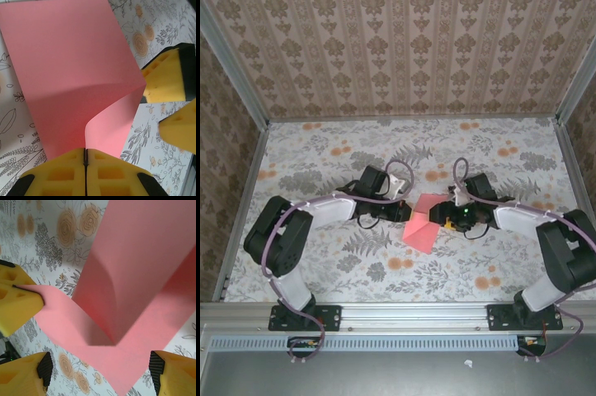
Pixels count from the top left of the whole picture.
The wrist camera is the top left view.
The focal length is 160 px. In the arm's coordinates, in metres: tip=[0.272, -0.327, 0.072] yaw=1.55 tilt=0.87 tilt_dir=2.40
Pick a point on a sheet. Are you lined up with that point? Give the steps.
Sheet: pixel (68, 73)
Going straight down, the gripper lands at: (50, 147)
Gap right in the picture ≈ 0.008 m
Gap up in the picture ≈ 0.061 m
Picture right, in the arm's axes = (cos(yaw), sin(yaw)) = (cos(1.55), sin(1.55)) = (0.021, 1.000)
Picture up, in the arm's axes = (-sin(yaw), cos(yaw)) = (-1.000, 0.021)
Move = gap right · picture right + gap up · picture up = 0.008 · (0.021, 1.000) + 0.061 · (-1.000, 0.021) = (-0.061, 0.009) m
New position = tip + move = (0.272, -0.327) + (-0.061, 0.009) = (0.211, -0.318) m
Length of the move = √((-0.061)² + 0.009²) = 0.062 m
Lined up (within 0.02 m)? 0.062 ≥ 0.02, so no
